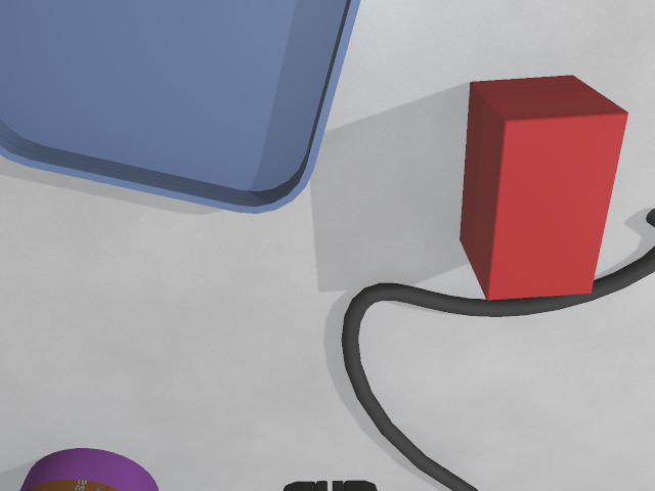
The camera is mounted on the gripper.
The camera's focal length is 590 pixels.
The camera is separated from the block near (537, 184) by 15 centimeters.
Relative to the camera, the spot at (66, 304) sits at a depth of 20 centimeters.
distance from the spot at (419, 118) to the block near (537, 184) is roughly 4 centimeters
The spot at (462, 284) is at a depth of 21 centimeters.
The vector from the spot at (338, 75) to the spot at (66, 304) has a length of 12 centimeters.
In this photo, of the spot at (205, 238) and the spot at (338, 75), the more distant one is the spot at (205, 238).
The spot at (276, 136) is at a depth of 17 centimeters.
